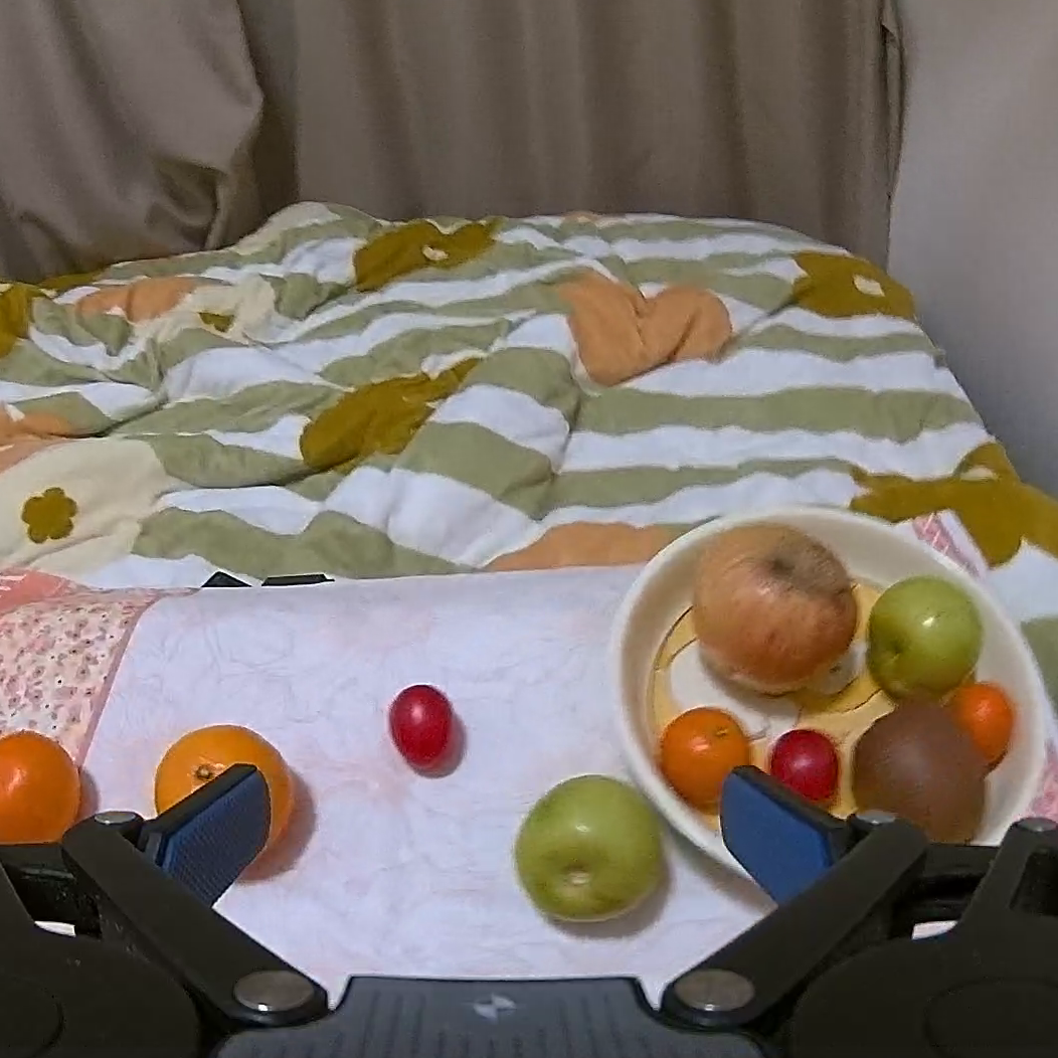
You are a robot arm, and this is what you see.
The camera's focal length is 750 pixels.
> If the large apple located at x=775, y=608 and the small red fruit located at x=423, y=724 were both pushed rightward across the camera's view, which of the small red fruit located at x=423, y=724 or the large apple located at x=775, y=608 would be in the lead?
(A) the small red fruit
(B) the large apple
(B) the large apple
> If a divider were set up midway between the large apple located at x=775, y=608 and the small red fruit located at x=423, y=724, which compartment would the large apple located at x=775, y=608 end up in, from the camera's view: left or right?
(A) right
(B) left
(A) right
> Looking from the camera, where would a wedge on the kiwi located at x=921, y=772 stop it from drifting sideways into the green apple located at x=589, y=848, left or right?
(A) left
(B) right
(A) left
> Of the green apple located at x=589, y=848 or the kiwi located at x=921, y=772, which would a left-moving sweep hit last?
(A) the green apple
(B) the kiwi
(A) the green apple
